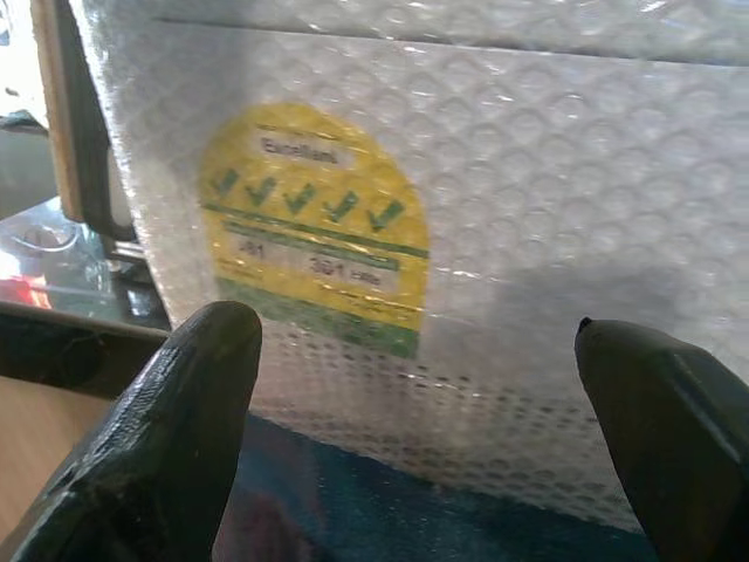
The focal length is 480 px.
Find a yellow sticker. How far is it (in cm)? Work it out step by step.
Pixel: (316, 223)
Opposite edges: (201, 178), (428, 254)
Size in pixels = sqrt((428 - 201)^2 + (254 - 178)^2) = 239 px
Real size: about 8.0 cm
Distance from the camera = focal length * real size / size in pixels = 480 * 8.0 / 239 = 16.1 cm
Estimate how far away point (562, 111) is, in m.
0.11
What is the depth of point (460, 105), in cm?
11.2
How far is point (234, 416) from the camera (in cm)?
8.3
